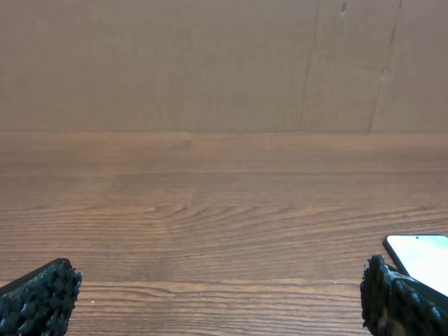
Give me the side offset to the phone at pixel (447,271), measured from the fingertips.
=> 22.8 cm right, approximately.
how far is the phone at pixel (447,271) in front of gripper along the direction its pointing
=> Estimated 15.7 cm.
